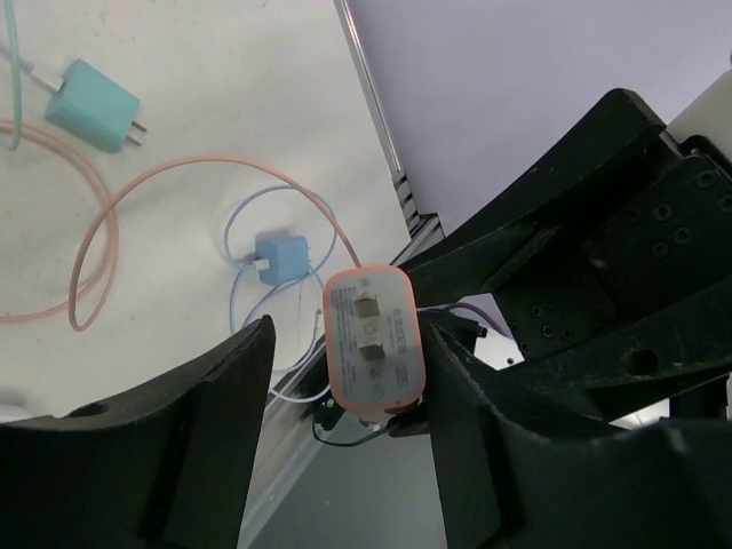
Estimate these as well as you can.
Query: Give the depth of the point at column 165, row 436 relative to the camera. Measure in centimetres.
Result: Around 7.0 centimetres.
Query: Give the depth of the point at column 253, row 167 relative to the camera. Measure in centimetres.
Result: Around 42.9 centimetres.
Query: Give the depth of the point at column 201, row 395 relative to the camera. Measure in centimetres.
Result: Around 8.5 centimetres.
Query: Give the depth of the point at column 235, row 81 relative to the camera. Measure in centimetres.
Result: Around 41.4 centimetres.
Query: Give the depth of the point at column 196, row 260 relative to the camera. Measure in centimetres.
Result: Around 37.6 centimetres.
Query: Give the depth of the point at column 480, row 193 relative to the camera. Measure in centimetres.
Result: Around 67.1 centimetres.
